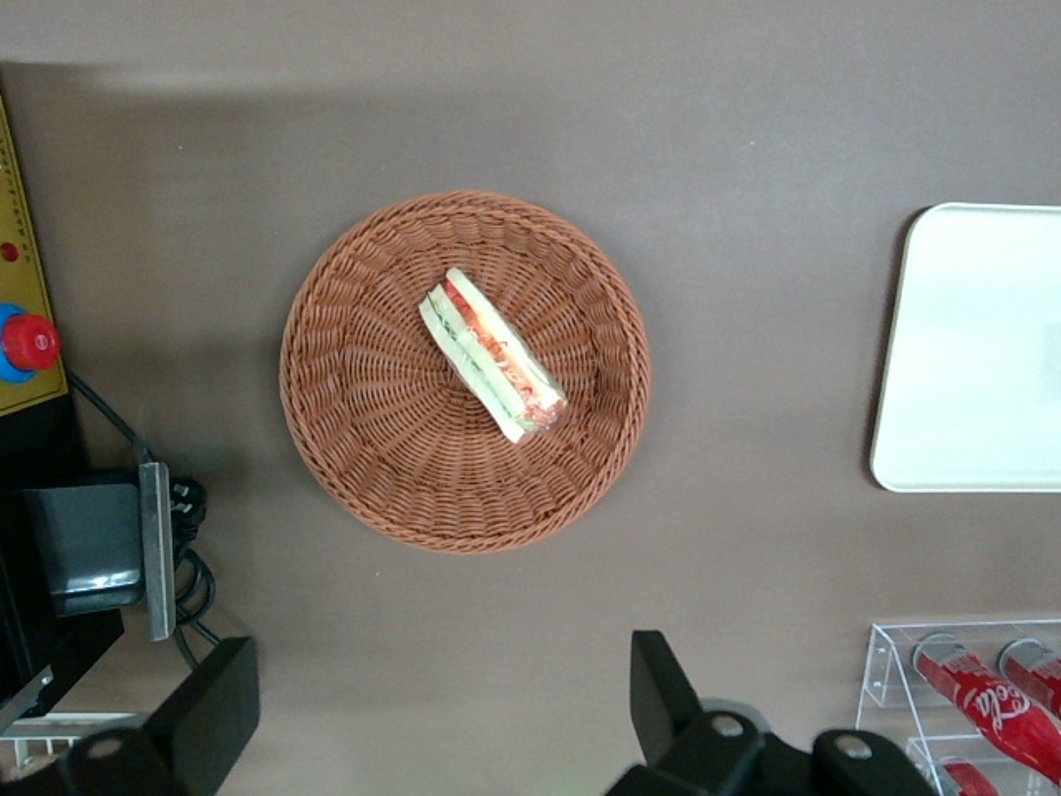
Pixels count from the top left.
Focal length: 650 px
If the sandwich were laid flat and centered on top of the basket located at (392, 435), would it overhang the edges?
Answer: No.
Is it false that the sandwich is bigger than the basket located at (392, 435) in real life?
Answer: Yes.
